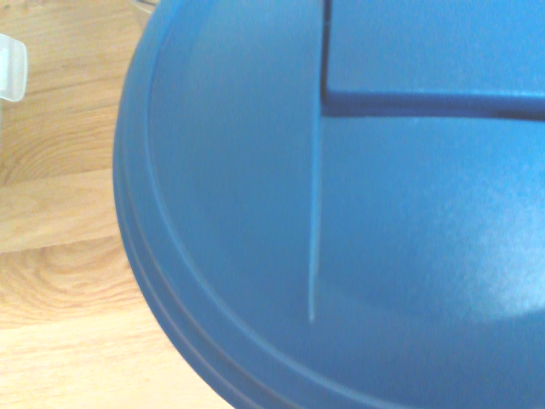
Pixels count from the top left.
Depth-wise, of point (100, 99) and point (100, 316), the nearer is point (100, 316).
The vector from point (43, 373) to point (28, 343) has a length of 21 millimeters.
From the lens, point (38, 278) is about 338 millimeters away.
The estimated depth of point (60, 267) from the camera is 340 millimeters.
